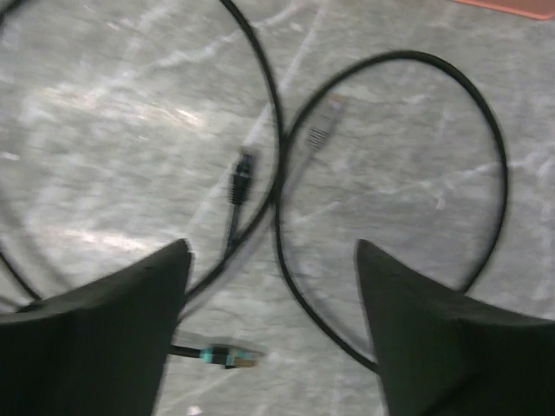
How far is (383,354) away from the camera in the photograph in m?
0.107

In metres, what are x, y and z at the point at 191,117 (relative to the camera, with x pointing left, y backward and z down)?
(0.069, -0.253, -0.066)

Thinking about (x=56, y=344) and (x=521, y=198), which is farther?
(x=521, y=198)

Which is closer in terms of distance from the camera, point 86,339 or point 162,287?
point 86,339

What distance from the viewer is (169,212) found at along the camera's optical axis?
0.260 meters

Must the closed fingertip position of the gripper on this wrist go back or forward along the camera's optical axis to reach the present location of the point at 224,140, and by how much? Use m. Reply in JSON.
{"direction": "forward", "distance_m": 0.107}

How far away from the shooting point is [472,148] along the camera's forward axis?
0.882 ft

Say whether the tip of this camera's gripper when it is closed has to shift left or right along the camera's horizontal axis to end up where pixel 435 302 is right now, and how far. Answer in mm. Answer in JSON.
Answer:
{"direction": "right", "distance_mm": 41}

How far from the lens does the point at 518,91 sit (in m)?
0.266

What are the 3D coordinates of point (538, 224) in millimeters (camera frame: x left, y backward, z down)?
(-212, -280, 15)

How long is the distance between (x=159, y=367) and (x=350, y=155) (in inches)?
7.88

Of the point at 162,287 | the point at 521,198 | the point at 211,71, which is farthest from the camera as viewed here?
the point at 521,198

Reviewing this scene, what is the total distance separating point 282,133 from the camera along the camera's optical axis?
0.845 feet

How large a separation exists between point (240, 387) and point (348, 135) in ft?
0.729

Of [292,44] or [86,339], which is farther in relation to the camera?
[292,44]

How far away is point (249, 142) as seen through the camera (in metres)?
0.258

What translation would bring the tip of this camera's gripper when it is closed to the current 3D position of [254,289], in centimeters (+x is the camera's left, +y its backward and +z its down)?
(1.8, -12.2, 4.8)

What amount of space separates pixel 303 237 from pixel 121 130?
0.158 meters

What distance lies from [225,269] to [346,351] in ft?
0.388

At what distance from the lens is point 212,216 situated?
263 mm

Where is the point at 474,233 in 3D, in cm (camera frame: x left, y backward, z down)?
(-15.6, -27.7, 2.2)

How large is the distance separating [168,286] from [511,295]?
0.951ft

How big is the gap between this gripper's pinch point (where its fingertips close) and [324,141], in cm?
13.6

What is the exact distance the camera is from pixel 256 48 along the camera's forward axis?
24.9 cm

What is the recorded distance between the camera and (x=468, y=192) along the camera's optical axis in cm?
27.3

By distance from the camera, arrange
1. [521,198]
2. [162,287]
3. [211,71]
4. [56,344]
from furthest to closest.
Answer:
[521,198] > [211,71] > [162,287] > [56,344]
